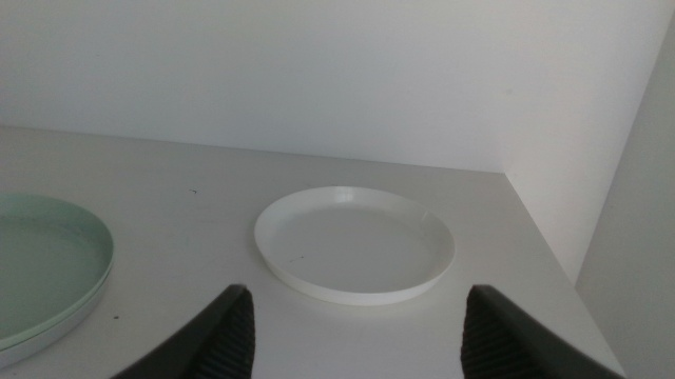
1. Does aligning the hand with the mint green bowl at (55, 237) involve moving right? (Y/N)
N
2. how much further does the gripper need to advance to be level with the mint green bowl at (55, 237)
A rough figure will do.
11in
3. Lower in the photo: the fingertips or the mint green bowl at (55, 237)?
the fingertips
